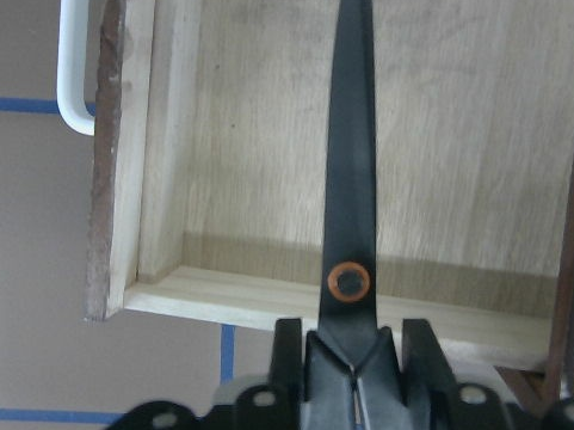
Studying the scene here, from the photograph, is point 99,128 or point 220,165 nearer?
point 99,128

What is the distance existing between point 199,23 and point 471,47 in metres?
0.137

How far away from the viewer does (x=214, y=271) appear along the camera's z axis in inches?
11.50

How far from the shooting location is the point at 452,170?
0.922 ft

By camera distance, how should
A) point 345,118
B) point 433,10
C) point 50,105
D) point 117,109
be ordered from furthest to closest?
point 50,105
point 433,10
point 117,109
point 345,118

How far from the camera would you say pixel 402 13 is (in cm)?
27.1

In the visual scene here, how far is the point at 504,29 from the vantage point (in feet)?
0.883

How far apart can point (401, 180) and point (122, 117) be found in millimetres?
141

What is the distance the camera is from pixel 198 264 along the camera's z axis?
0.293 m

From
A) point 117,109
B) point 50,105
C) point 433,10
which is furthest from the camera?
point 50,105

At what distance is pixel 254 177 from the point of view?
0.937 ft

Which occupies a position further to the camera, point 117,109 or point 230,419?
point 117,109

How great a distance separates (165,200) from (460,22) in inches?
6.71

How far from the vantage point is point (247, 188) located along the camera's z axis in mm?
287

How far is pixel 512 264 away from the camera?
0.286 meters

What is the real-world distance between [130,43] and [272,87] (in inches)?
3.14

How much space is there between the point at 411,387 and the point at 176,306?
0.152 m

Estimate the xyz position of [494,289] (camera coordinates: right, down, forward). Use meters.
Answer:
(0.109, 0.039, 0.288)

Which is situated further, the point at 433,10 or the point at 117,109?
the point at 433,10

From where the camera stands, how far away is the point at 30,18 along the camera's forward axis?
0.387m

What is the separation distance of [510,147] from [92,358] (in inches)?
12.86

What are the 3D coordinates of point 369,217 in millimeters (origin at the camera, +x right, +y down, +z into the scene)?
(21, 1, 140)

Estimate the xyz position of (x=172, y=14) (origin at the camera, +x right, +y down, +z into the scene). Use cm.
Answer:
(-5.0, -8.7, 23.9)
